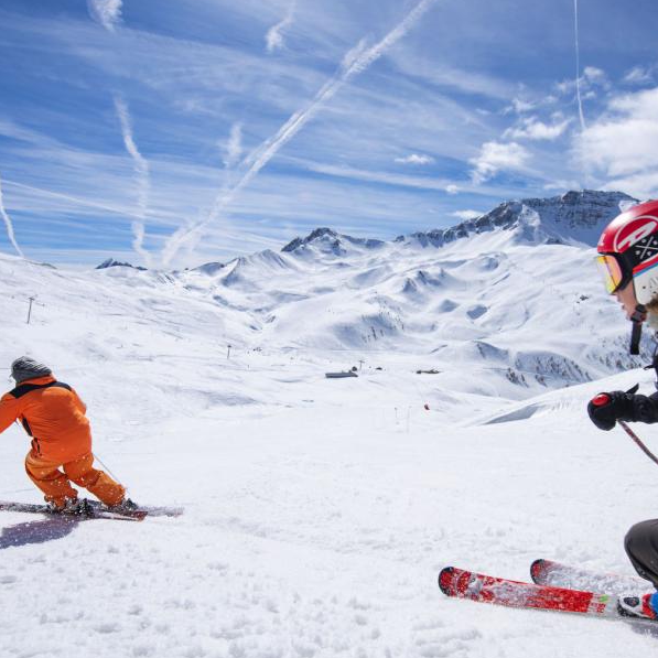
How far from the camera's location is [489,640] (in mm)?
2974

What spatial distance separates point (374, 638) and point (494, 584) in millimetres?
1237

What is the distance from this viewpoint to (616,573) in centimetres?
415

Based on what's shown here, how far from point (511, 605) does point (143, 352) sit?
62.4 metres

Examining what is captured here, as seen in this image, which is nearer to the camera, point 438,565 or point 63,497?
point 438,565

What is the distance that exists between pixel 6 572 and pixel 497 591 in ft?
11.9

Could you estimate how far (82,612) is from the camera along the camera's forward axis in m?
3.13

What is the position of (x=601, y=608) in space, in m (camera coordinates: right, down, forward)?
(1.85, 1.90, 3.39)

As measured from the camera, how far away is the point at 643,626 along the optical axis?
3.18 m

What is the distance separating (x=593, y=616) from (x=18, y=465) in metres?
15.0

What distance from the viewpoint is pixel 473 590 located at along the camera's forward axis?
149 inches

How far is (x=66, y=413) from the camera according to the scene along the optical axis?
6011 mm

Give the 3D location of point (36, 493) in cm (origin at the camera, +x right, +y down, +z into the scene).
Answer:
(-518, 292, 895)

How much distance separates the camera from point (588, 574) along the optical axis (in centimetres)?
400

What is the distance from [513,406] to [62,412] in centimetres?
2202

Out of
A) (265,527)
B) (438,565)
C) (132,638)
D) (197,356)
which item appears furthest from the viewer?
(197,356)

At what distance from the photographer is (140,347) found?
212ft

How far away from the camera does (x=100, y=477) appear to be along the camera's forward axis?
6.57 m

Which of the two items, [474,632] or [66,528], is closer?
[474,632]

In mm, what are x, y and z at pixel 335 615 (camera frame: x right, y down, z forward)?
(44, 1868, 3266)

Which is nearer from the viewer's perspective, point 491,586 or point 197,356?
point 491,586

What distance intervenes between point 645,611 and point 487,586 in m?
1.01

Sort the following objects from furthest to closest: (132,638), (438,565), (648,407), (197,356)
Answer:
(197,356), (438,565), (648,407), (132,638)
